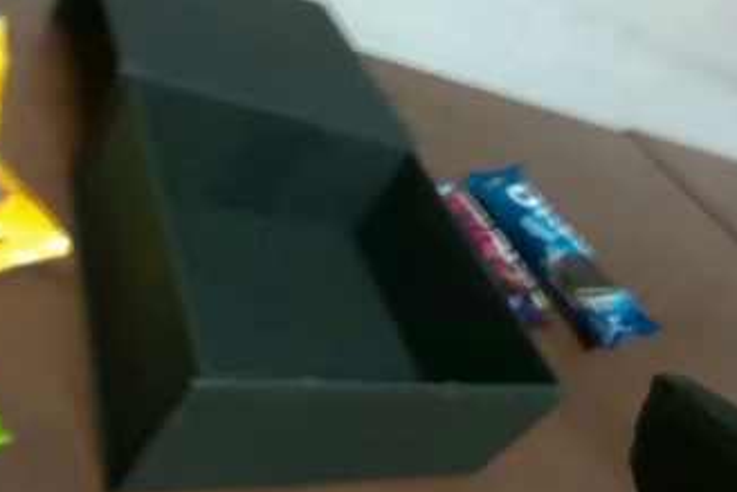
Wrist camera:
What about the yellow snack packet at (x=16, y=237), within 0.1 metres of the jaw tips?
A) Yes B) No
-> B
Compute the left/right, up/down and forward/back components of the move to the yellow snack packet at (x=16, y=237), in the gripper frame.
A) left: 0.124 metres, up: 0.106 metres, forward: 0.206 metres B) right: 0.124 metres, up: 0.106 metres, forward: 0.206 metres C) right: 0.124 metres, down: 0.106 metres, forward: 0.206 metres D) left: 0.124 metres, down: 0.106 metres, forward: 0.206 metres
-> D
